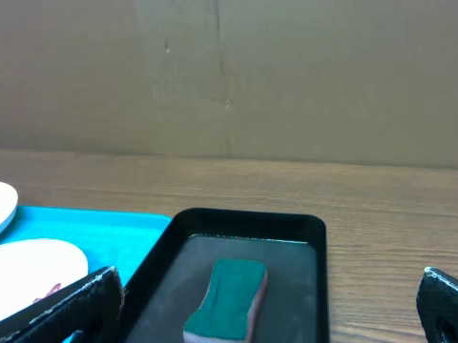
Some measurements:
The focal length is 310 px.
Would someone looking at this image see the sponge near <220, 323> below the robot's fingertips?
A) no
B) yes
B
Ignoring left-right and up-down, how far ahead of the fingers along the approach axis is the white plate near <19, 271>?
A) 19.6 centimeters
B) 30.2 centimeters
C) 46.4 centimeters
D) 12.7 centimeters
A
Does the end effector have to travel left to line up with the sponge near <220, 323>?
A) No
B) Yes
B
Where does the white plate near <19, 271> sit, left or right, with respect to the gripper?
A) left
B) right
A
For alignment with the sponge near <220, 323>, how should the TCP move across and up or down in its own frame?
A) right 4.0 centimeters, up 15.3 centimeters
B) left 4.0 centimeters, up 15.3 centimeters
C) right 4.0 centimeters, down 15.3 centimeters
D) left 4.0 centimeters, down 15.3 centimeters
D
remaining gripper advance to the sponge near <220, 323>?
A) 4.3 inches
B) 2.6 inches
A
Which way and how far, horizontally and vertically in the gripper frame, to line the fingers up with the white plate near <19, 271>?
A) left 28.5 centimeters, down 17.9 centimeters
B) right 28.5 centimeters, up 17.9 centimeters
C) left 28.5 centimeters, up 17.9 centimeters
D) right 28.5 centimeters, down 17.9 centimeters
A
